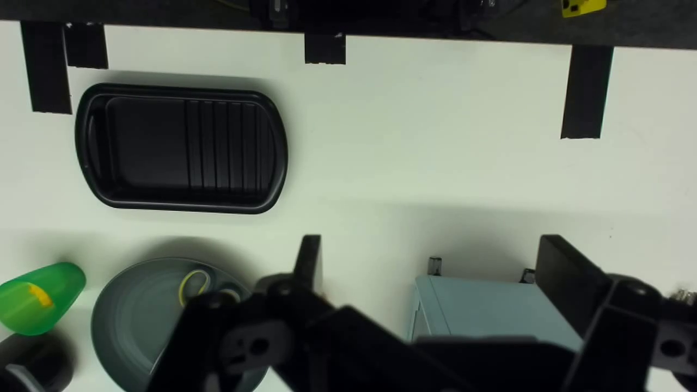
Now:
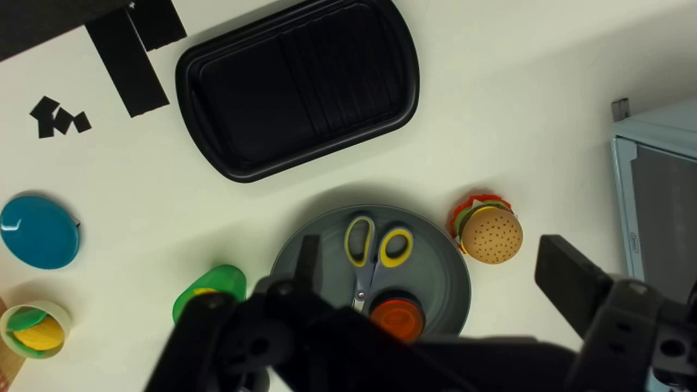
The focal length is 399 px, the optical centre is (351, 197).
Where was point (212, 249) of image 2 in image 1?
[63, 246]
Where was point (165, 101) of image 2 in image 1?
[69, 111]
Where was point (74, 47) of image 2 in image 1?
[3, 35]
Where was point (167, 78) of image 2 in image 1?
[77, 95]
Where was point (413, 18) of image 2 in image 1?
[298, 134]
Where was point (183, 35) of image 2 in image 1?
[104, 66]
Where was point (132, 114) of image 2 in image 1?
[34, 109]
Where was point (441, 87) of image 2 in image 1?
[304, 194]
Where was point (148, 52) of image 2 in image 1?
[68, 67]
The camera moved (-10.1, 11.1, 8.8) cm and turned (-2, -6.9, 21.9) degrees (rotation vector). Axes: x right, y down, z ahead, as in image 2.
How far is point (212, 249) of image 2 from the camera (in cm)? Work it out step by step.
Match in image 1: (63, 246)
Lens distortion: small
With the camera's turn undone = (63, 246) rotated by (2, 6.9, -21.9) degrees = (164, 316)
Shift in y = 316 - 249 = 67 px
Pixels from centre = 316 - 197 = 119 px
Depth = (focal length * move down - pixels from centre * move ahead) / shift = (399 * 11.1 - 119 * 8.8) / 67 = (4428.9 - 1047.2) / 67 = 3381.7 / 67 = 50.5 cm
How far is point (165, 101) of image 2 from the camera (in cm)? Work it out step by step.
Match in image 1: (69, 111)
Lens distortion: small
With the camera's turn undone = (69, 111) rotated by (2, 6.9, -21.9) degrees = (121, 199)
Shift in y = 199 - 101 = 98 px
Pixels from centre = 199 - 197 = 2 px
Depth = (focal length * move down - pixels from centre * move ahead) / shift = (399 * 11.1 - 2 * 8.8) / 98 = (4428.9 - 17.6) / 98 = 4411.3 / 98 = 45.0 cm
